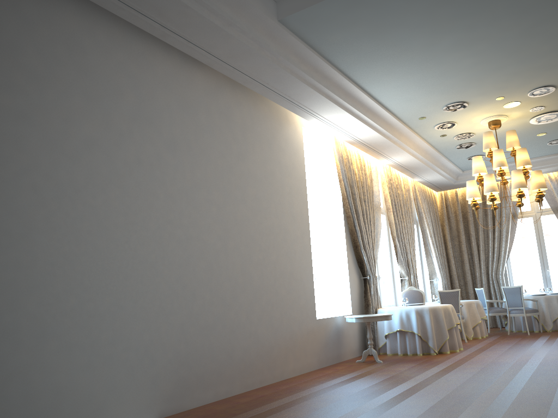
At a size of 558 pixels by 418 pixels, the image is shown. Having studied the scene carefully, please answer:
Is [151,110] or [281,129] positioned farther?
[281,129]

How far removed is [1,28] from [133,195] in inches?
73.7

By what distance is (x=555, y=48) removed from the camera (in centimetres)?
676

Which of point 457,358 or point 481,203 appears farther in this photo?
point 481,203

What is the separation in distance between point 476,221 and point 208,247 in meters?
10.7

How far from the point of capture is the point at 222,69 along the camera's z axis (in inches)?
244

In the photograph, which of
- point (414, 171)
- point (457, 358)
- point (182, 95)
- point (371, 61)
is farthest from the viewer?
point (414, 171)

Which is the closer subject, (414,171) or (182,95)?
(182,95)

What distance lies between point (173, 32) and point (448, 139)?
7.14m

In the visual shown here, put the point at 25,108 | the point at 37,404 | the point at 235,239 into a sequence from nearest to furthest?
the point at 37,404
the point at 25,108
the point at 235,239

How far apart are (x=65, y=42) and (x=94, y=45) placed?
0.33 m

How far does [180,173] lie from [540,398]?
4452mm

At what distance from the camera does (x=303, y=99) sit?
24.0 ft

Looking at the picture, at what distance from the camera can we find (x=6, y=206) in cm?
391

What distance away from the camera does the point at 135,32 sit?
541 centimetres

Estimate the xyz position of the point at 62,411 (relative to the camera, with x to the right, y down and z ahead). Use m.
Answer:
(-1.81, 1.69, 4.03)

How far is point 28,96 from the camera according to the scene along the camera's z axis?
13.8 ft

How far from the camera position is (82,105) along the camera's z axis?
4671 millimetres

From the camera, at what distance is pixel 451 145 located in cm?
1098

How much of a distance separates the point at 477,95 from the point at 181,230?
5.67m

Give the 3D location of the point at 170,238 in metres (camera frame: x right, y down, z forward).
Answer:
(-1.21, 0.33, 5.38)

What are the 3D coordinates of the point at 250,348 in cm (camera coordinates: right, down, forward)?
(-37, 181, 627)

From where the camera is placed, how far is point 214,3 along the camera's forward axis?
16.5 ft
